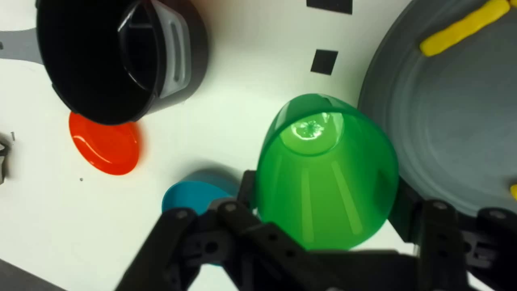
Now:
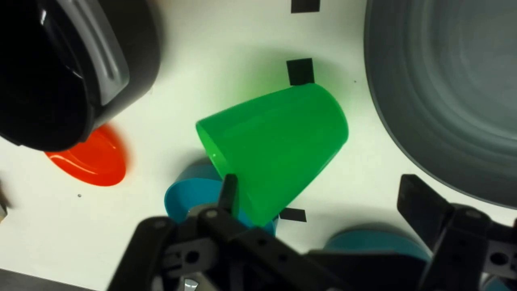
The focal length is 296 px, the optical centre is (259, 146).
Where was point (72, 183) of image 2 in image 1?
[81, 165]
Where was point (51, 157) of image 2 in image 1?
[74, 137]
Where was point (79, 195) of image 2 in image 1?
[81, 179]
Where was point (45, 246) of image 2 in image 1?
[22, 224]
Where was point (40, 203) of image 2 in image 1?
[40, 179]
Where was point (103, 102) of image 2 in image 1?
[161, 96]
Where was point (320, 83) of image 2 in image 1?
hidden
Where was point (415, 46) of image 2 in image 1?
[394, 115]
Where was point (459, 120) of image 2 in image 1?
[419, 180]
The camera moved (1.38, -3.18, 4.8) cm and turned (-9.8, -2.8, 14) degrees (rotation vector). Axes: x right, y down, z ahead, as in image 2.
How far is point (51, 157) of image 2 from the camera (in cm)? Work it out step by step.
In image 1: (74, 137)
Lens distortion: small
Corrected for the turn = (74, 137) rotated by (9.8, 2.8, -14) degrees = (89, 130)
Disparity in x = 89 - 51 = 38 px
Pixels from centre = 89 - 259 = -170 px
Depth = (focal length * move right - pixels from centre * move ahead) / disparity = (296 * 1.38 - (-170) * 4.8) / 38 = (408.48 - (-816)) / 38 = 1224.48 / 38 = 32.2 cm
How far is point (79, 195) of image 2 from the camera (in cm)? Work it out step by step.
In image 1: (81, 179)
Lens distortion: small
Corrected for the turn = (81, 179) rotated by (9.8, 2.8, -14) degrees = (109, 167)
Disparity in x = 109 - 79 = 30 px
Pixels from centre = 109 - 259 = -150 px
Depth = (focal length * move right - pixels from centre * move ahead) / disparity = (296 * 1.38 - (-150) * 4.8) / 30 = (408.48 - (-720)) / 30 = 1128.48 / 30 = 37.6 cm
